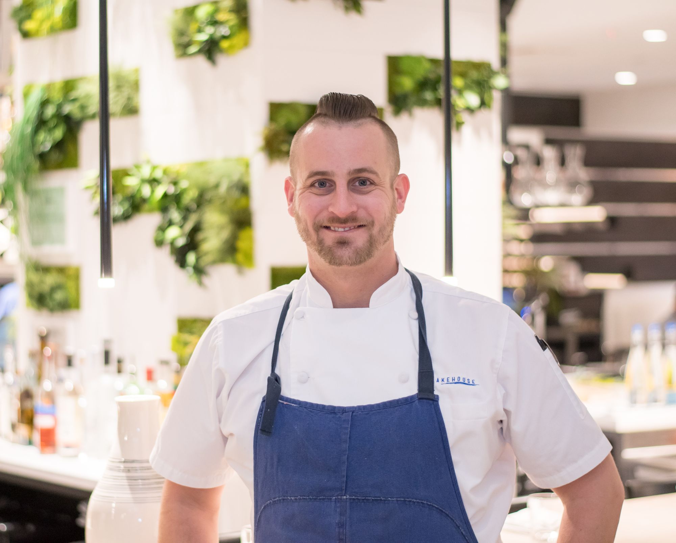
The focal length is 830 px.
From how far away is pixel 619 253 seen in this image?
26.5ft

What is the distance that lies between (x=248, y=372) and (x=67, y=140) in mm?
2189

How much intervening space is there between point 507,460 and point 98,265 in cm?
220

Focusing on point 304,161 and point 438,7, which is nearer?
point 304,161

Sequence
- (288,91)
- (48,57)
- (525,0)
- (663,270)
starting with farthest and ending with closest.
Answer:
(663,270) > (525,0) > (48,57) > (288,91)

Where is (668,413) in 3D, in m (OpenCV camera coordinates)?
(1.47, 0.63, 3.68)

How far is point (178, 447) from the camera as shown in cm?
165

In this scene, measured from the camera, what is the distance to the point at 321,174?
5.19ft

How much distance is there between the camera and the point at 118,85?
3.20 meters

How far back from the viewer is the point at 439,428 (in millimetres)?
1504

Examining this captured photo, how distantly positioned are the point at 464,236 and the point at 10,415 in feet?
6.21

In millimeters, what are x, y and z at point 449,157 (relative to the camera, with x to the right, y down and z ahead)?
(272, -278, 2018)

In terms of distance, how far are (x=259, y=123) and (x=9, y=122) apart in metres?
1.83

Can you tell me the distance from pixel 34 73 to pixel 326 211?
2486 millimetres

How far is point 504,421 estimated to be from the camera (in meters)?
1.57

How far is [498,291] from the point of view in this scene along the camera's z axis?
3193 mm

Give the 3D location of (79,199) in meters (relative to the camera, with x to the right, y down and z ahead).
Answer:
(-1.08, -0.30, 3.44)

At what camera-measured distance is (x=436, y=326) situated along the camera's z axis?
1.62 metres

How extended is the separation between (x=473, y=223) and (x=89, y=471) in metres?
1.63

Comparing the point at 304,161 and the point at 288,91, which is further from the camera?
the point at 288,91

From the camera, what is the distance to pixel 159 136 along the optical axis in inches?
122

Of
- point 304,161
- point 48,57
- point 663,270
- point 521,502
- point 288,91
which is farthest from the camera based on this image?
point 663,270

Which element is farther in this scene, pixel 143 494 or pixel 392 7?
pixel 392 7
